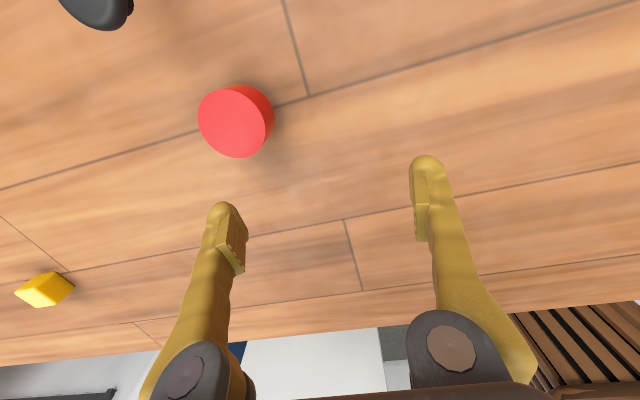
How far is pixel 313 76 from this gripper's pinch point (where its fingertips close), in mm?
95

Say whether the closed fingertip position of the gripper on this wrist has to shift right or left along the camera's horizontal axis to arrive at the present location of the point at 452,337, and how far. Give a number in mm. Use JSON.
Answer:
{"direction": "right", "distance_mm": 28}

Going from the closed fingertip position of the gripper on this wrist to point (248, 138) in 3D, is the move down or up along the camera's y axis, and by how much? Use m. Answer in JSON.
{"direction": "up", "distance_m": 0.041}

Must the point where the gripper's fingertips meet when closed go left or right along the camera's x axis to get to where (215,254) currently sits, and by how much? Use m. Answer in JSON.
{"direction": "left", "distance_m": 0.048}

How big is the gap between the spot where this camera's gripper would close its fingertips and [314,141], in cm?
7.4

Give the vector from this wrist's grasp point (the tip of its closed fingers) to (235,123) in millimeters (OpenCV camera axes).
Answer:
(-56, -49, 10)

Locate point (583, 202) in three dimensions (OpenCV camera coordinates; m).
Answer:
(0.247, 0.002, 0.211)

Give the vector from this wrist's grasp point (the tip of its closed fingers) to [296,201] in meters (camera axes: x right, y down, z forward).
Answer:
(-0.024, 0.002, 0.088)

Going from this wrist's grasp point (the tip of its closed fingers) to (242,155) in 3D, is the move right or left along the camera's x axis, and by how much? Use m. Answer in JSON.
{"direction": "left", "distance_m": 0.055}

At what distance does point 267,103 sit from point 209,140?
0.048m

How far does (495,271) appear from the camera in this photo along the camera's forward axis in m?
0.263

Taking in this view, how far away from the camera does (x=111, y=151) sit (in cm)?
20.4

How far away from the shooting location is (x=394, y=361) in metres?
2.134

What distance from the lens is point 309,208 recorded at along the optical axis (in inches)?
8.95

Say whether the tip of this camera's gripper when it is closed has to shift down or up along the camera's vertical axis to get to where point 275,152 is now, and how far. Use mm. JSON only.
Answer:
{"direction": "up", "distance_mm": 41}

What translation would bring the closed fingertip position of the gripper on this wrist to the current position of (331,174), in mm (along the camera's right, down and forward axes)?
(10, -23, 71)

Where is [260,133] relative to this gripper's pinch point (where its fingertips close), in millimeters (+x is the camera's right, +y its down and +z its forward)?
(-40, -43, 13)

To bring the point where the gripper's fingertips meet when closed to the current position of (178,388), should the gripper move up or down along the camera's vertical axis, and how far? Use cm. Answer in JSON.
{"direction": "down", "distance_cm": 4.7}

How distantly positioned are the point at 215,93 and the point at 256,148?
0.040 meters

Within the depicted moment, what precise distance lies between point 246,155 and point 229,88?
0.042 meters
